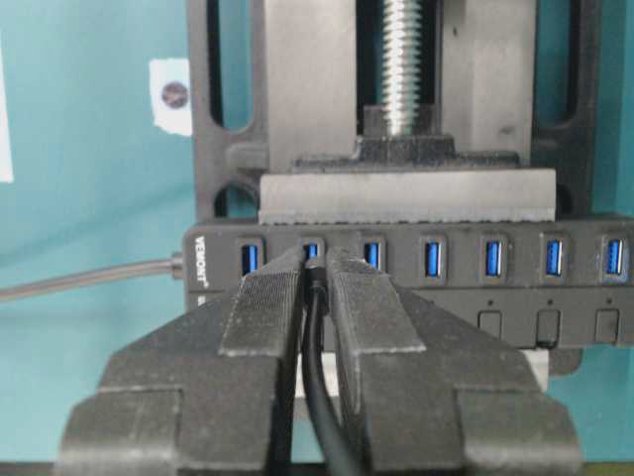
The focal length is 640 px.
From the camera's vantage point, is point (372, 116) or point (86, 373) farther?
point (86, 373)

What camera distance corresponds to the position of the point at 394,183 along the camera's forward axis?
0.217 meters

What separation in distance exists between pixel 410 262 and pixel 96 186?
13.9 centimetres

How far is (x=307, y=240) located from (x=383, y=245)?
1.02 inches

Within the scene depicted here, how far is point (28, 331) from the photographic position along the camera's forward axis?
0.284m

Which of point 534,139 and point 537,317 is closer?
point 537,317

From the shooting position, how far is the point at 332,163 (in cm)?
22.1

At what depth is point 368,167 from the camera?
22.1cm

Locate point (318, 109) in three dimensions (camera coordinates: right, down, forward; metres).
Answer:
(0.002, -0.051, 0.238)

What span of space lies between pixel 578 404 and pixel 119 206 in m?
0.220

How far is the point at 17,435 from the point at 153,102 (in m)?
0.163

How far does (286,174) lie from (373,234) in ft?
0.118

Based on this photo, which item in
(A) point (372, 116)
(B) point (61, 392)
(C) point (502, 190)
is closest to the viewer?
(C) point (502, 190)

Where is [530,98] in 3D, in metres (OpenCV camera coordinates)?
(0.080, -0.054, 0.236)

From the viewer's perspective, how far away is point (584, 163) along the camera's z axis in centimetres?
25.8

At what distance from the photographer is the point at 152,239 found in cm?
27.6

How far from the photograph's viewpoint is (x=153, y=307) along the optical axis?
0.924ft

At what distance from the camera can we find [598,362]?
0.932 ft

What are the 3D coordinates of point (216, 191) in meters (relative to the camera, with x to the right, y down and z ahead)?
(-0.039, -0.023, 0.263)

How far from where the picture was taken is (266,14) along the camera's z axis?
0.761 ft

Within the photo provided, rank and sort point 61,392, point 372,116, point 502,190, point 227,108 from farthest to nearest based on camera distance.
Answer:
1. point 61,392
2. point 227,108
3. point 372,116
4. point 502,190

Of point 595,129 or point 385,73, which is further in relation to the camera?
point 595,129
